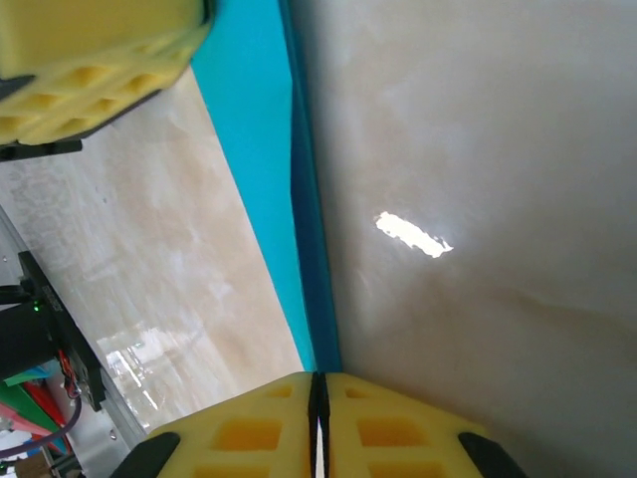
1. Is the spot at (x=257, y=347) nearer the camera than the spot at (x=494, y=414), or is it the reverse?
The spot at (x=494, y=414)
2. Depth-wise, which is further back, the spot at (x=236, y=255) or the spot at (x=83, y=258)?
The spot at (x=83, y=258)
3. Checking: how far is the spot at (x=543, y=264) from my camera right now in centimetres?
Around 5.6cm
